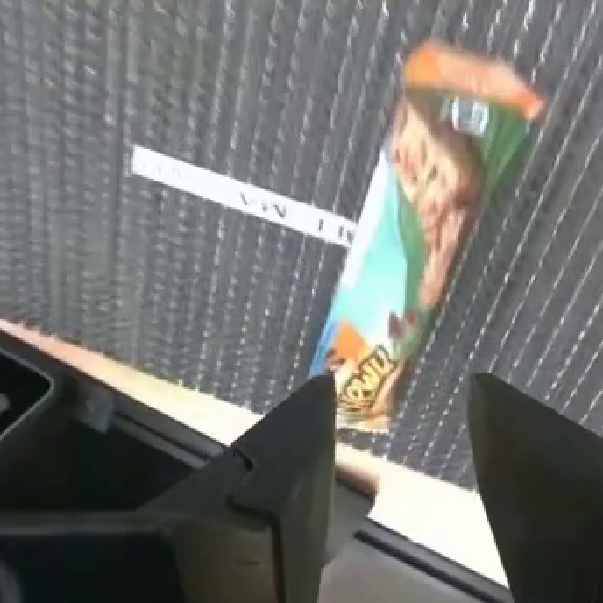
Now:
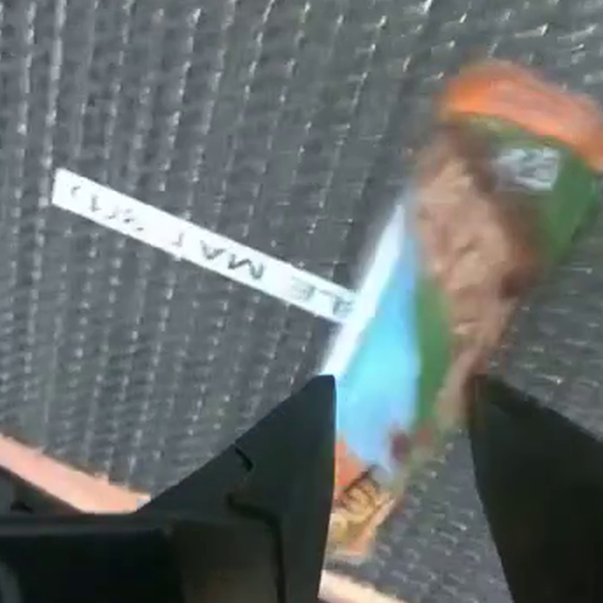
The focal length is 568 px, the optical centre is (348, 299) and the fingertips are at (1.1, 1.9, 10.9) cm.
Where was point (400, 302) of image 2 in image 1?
[382, 222]
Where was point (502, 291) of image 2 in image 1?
[456, 205]
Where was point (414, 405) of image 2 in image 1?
[404, 297]
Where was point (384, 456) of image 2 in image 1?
[385, 339]
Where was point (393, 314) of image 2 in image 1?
[382, 233]
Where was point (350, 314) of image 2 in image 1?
[353, 239]
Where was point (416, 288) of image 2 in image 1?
[396, 211]
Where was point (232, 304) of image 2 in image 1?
[266, 238]
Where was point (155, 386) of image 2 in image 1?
[214, 307]
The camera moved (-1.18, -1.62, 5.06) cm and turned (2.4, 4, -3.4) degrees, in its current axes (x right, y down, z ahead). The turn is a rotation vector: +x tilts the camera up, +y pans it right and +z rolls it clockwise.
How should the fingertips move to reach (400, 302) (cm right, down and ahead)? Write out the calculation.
Same point in image 1: (382, 222)
Lens distortion: small
With the camera's turn undone = (382, 222) rotated by (-2.4, -4, 3.4) degrees = (346, 247)
Disparity in y = 247 − 302 = -55 px
Pixels from centre = 247 − 299 = -52 px
Depth = (focal length × move down − pixels from centre × move ahead) / disparity = (568 × (-1.62) − (-52) × 5.06) / (-55) = (-920.16 − (-263.12)) / (-55) = -657.04 / (-55) = 11.9 cm
Right of the camera = (x − centre x) × depth / focal length = (400 − 348) × 11.9 / 568 = 1.1 cm
Down from the camera = (y − centre y) × depth / focal length = (302 − 299) × 11.9 / 568 = 0.1 cm
From the fingertips = (right, down, depth) − fingertips = (1.1, 0.1, 11.9) − (1.1, 1.9, 10.9) = (0.0, -1.8, 1.0) cm
Is that point where the fingertips would close? no
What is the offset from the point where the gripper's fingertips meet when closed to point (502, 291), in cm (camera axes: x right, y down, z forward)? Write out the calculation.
Same point in image 1: (456, 205)
Lens distortion: small
With the camera's turn undone = (456, 205) rotated by (-2.4, -4, 3.4) degrees = (419, 235)
Disparity in x = 419 − 502 = -83 px
Pixels from centre = 419 − 348 = 71 px
Depth = (focal length × move right − pixels from centre × move ahead) / disparity = (568 × (-1.18) − 71 × 5.06) / (-83) = (-670.24 − 359.26) / (-83) = -1029.5 / (-83) = 12.4 cm
Right of the camera = (x − centre x) × depth / focal length = (502 − 348) × 12.4 / 568 = 3.4 cm
Down from the camera = (y − centre y) × depth / focal length = (291 − 299) × 12.4 / 568 = -0.2 cm
From the fingertips = (right, down, depth) − fingertips = (3.4, -0.2, 12.4) − (1.1, 1.9, 10.9) = (2.3, -2.1, 1.5) cm
Is that point where the fingertips would close? no
